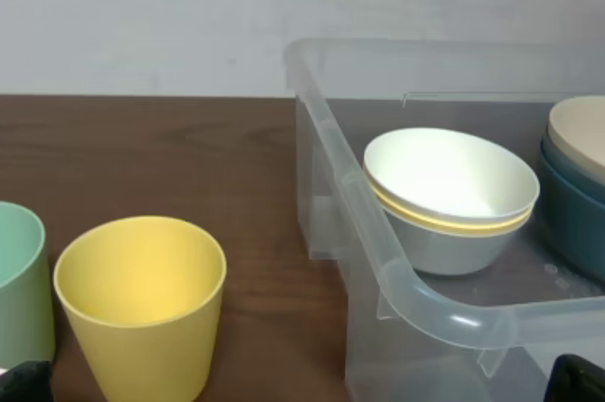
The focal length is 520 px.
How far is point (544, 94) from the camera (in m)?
0.410
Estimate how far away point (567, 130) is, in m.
0.402
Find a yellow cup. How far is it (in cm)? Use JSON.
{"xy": [141, 310], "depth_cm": 28.3}
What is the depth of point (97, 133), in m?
0.511
